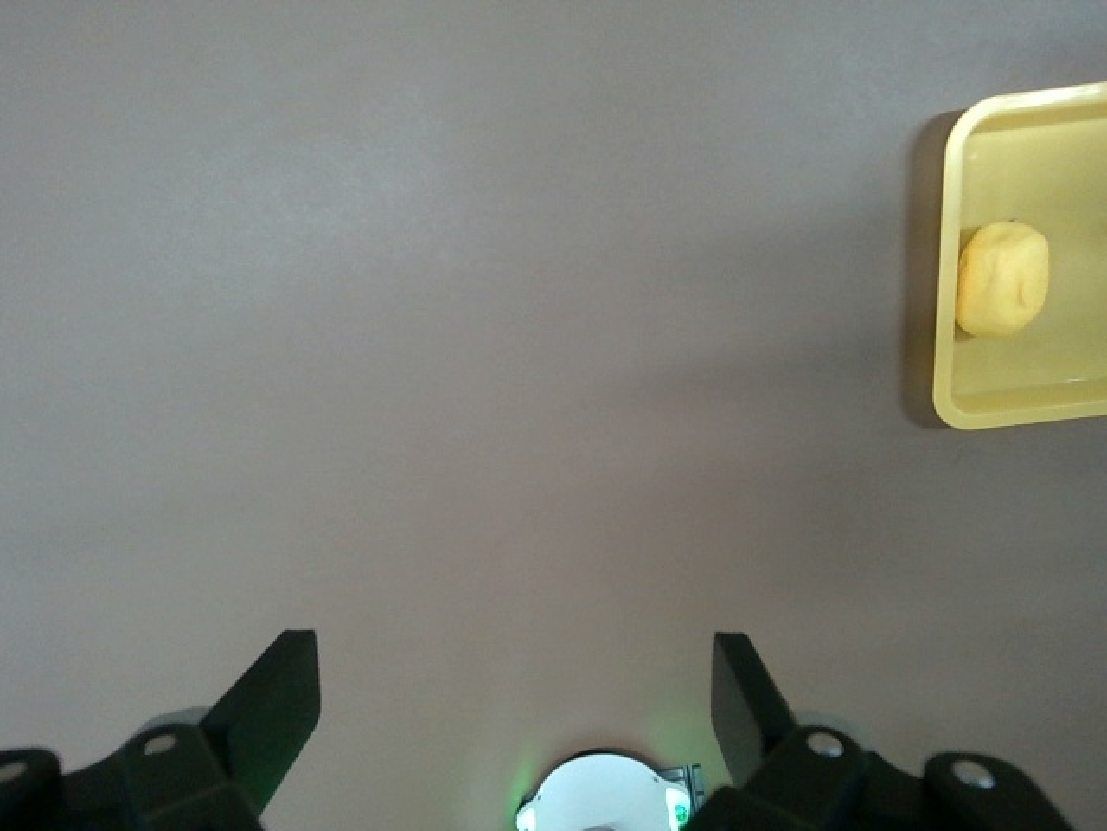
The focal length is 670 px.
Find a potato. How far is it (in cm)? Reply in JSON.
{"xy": [1004, 279], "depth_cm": 52.0}
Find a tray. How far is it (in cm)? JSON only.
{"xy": [1019, 409], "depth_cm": 57.5}
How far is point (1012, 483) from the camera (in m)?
0.611
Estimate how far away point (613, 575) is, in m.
0.643
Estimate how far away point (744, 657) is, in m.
0.137
